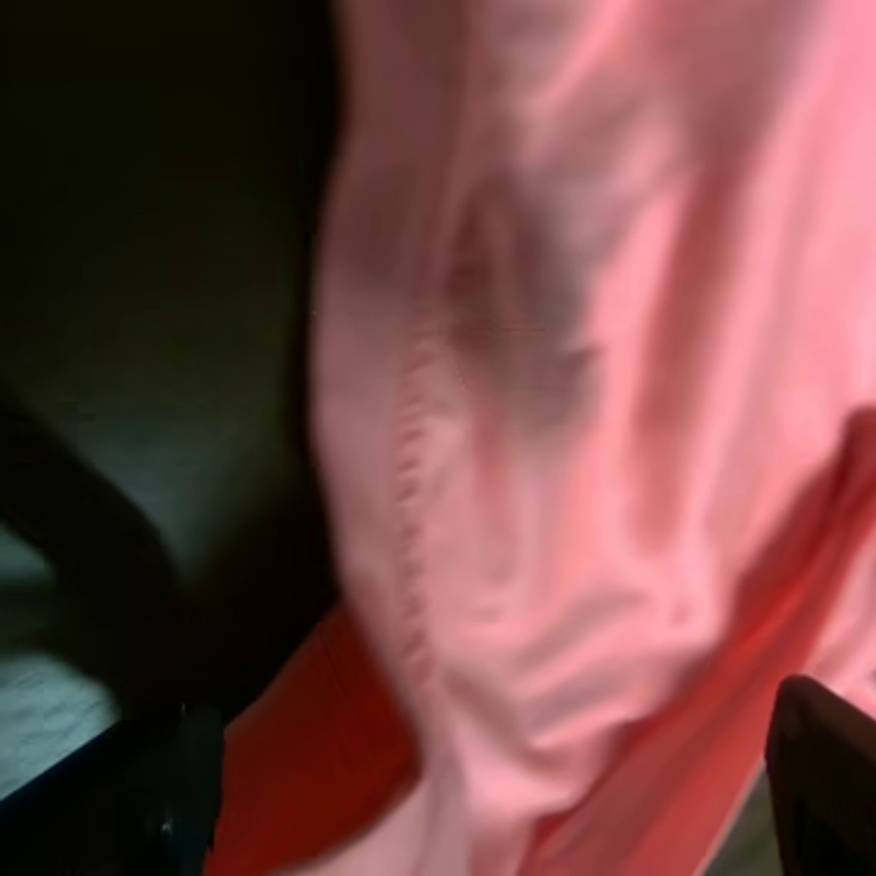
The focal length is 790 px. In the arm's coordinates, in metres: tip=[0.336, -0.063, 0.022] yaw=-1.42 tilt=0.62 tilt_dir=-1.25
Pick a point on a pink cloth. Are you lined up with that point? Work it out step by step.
Pink cloth: pixel (782, 339)
Spot straight below the gripper: (394, 645)
Offset right in the image ~ 0.068 m
Offset up in the image ~ 0.036 m
Image right, in the arm's axes = (cos(yaw), sin(yaw)) = (cos(-1.42), sin(-1.42)) = (0.150, -0.989)
Image up, in the arm's axes = (-sin(yaw), cos(yaw)) = (0.989, 0.150)
Move = offset right * image right + offset up * image up = 0.068 * (0.150, -0.989) + 0.036 * (0.989, 0.150) = (0.046, -0.062) m
Goal = tip + move = (0.336, -0.063) + (0.046, -0.062) = (0.382, -0.125) m
Distance to move = sqrt(0.046**2 + (-0.062)**2) = 0.077 m
Lined up (within 0.02 m)? 0.077 >= 0.02, so no
